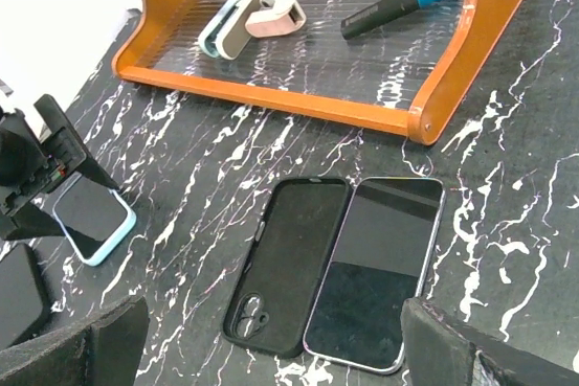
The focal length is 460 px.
Question: wondering how long the phone case at pixel <296, 232> is
(A) 15.3 cm
(B) 7.0 cm
Answer: (A) 15.3 cm

Question: Need depth of the black case at pixel <16, 295> from the camera.
(A) 5.2 cm
(B) 51.9 cm
(C) 11.2 cm
(D) 24.1 cm
Answer: (B) 51.9 cm

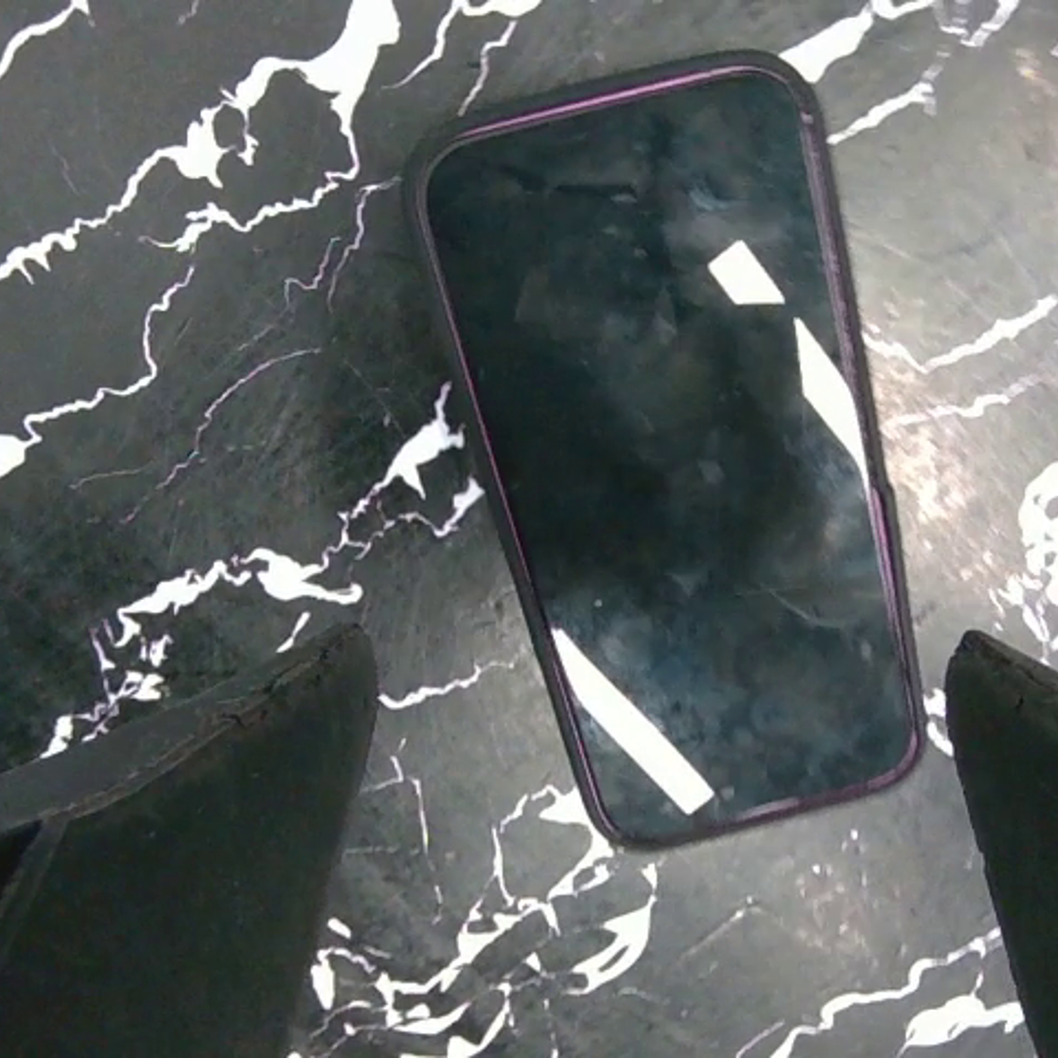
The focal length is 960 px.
Question: wondering how long the black phone case at pixel <596, 93> is
(A) 15.1 cm
(B) 29.3 cm
Answer: (A) 15.1 cm

Question: Need depth of the black phone case at pixel <596, 93> from the camera.
(A) 16.3 cm
(B) 8.2 cm
Answer: (A) 16.3 cm

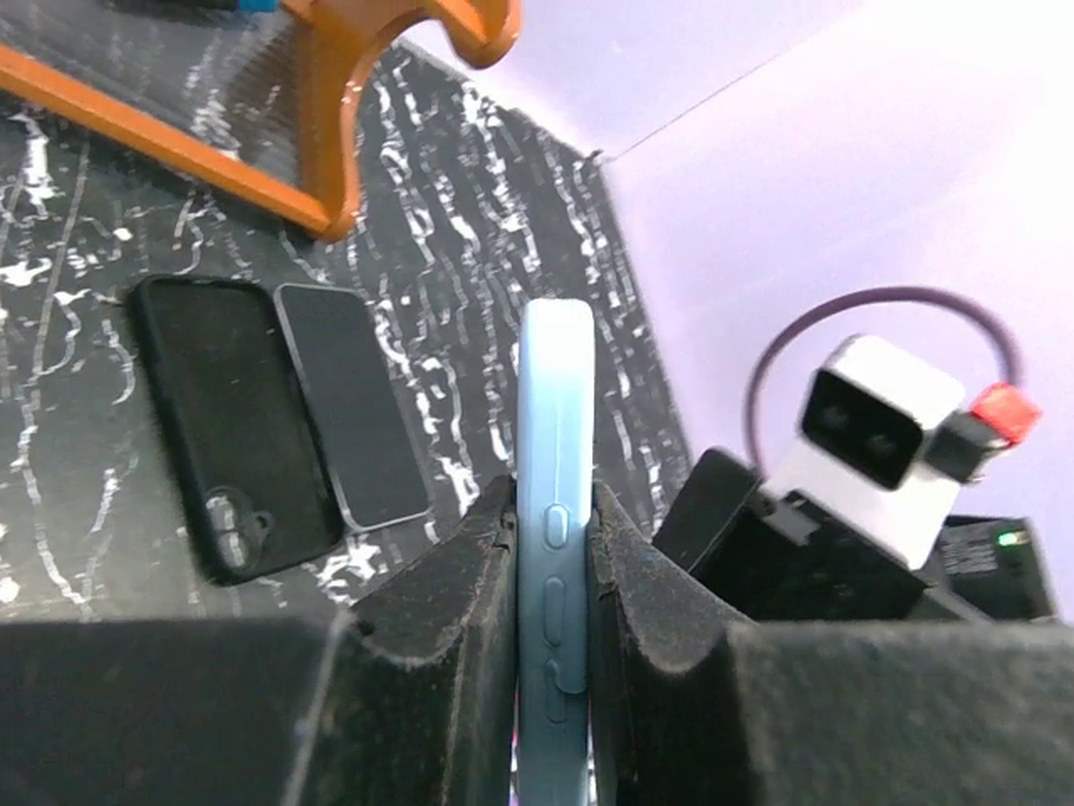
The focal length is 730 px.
Question: wondering how long the phone at pixel <237, 429> is
(A) 8.0 cm
(B) 15.2 cm
Answer: (B) 15.2 cm

Question: Need depth of the pale blue case at pixel <557, 323> from the camera.
(A) 17.8 cm
(B) 11.7 cm
Answer: (B) 11.7 cm

